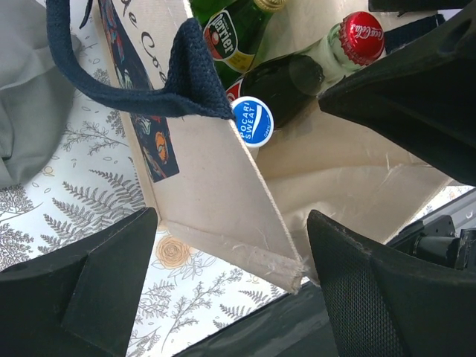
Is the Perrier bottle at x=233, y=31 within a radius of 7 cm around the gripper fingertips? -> No.
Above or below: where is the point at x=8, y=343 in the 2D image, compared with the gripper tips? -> Below.
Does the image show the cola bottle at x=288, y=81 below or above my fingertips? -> Above.
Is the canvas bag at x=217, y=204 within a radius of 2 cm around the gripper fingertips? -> Yes.
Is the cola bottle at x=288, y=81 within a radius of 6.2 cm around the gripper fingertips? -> No.
